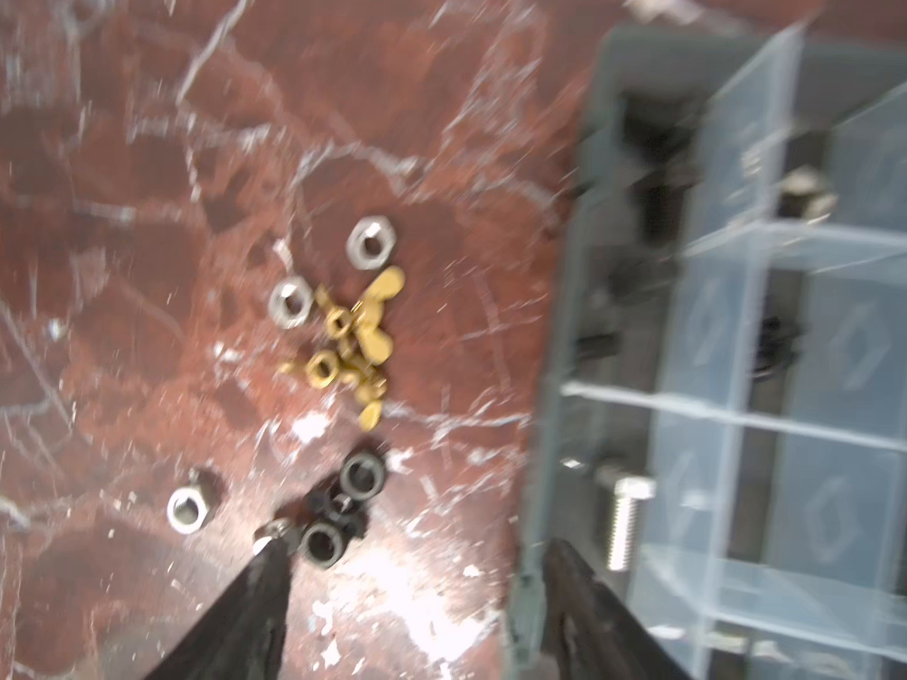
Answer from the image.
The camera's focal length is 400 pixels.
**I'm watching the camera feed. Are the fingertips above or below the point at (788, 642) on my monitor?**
In the picture, the fingertips are above the point at (788, 642).

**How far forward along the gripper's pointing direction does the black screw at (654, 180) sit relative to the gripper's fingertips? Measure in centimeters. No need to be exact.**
Only counting the approach direction, the black screw at (654, 180) is forward of the fingertip plane by 15 cm.

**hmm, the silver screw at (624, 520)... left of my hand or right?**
The lateral correction needed for the silver screw at (624, 520) is to the right.

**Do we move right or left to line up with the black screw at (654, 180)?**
To reach the black screw at (654, 180), the hand has to go right.

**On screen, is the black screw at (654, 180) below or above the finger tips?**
The black screw at (654, 180) appears above the finger tips in the image.

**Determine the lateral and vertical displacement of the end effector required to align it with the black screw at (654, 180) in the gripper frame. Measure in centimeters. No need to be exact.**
To line the gripper up with the black screw at (654, 180) in its own frame, it should move 13 cm to the right and 6 cm up.

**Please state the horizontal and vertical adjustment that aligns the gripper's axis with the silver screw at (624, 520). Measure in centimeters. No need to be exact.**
The alignment correction needed for the silver screw at (624, 520) in gripper coordinates is 11 cm to the right and 8 cm down.

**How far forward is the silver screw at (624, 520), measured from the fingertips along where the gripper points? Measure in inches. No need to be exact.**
In the pointing direction, the distance still to close between the jaws and the silver screw at (624, 520) is 3 in.

